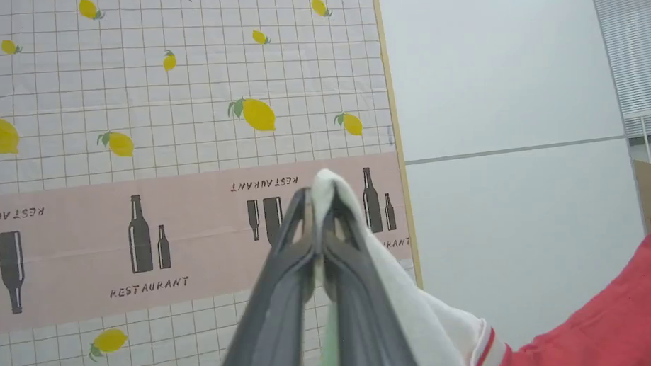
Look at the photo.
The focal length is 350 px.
The segment joining the standing screen at (100,142) and pixel (552,146) has a length of 1.55 m.
From where the picture was taken, pixel (569,283) is about 1.36 m away.
The camera's distance to the white wall at (511,108) comes out to 1.34 m.
Between the standing screen at (100,142) and pixel (562,44), the one more in the foreground is the standing screen at (100,142).
Seen from the camera, pixel (416,102) lies further off than pixel (185,272) by about 0.41 m.
From the viewpoint of this photo, pixel (284,82) is 0.90 m away.
Pixel (284,82) and the white wall at (511,108) sit about 0.93 m from each other.
